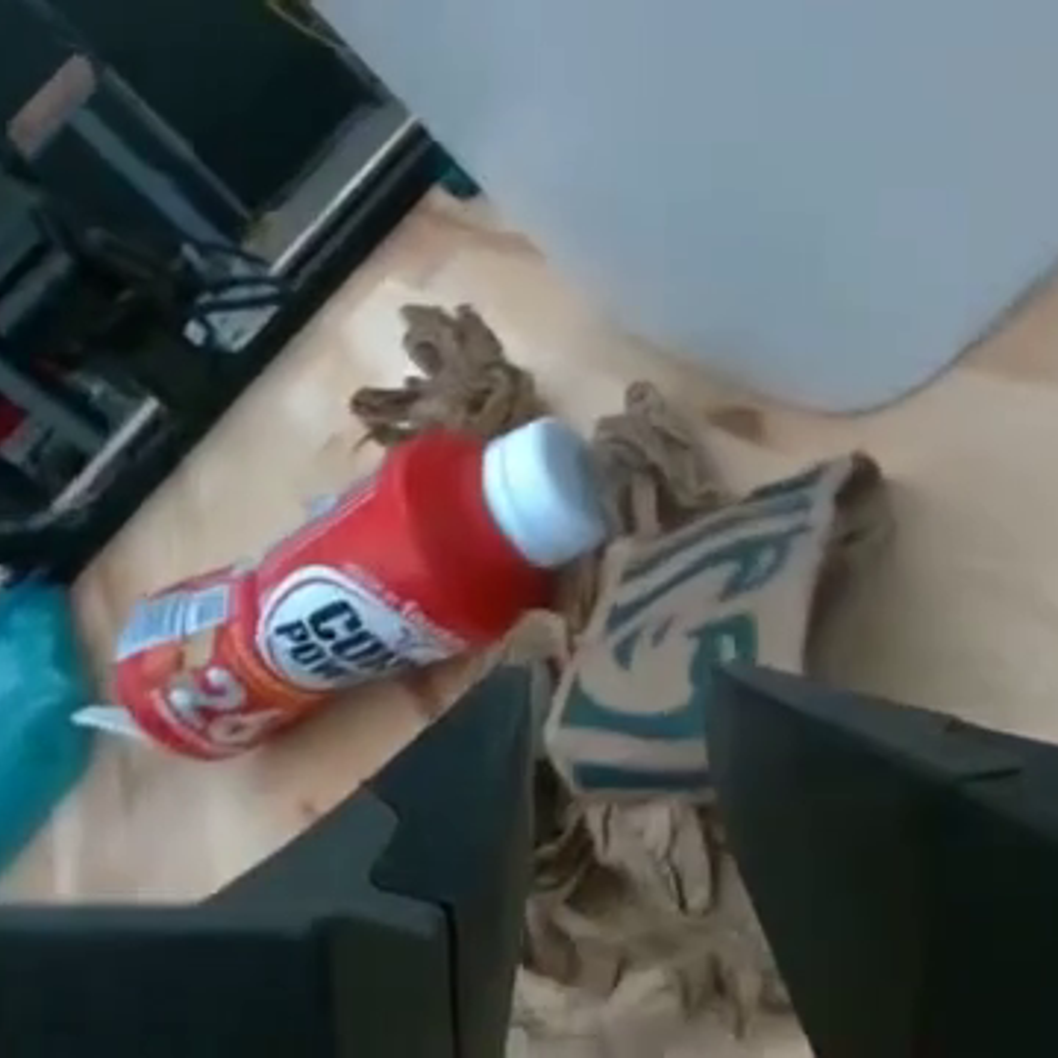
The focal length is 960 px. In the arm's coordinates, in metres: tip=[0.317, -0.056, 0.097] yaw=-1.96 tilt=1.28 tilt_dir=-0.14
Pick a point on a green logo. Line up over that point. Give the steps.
Green logo: pixel (686, 630)
Going straight down, the gripper lands at: (974, 996)
Gap right in the image ≈ -0.018 m
Gap up in the image ≈ 0.061 m
Image right, in the arm's axes = (cos(yaw), sin(yaw)) = (cos(-1.96), sin(-1.96)) = (-0.379, -0.925)
Image up, in the arm's axes = (-sin(yaw), cos(yaw)) = (0.925, -0.379)
Move = gap right * image right + gap up * image up = -0.018 * (-0.379, -0.925) + 0.061 * (0.925, -0.379) = (0.063, -0.006) m
Target = tip + move = (0.317, -0.056) + (0.063, -0.006) = (0.380, -0.062) m
Length of the move = sqrt(0.063^2 + (-0.006)^2) = 0.063 m
Already lined up (within 0.02 m)? 0.063 >= 0.02, so no
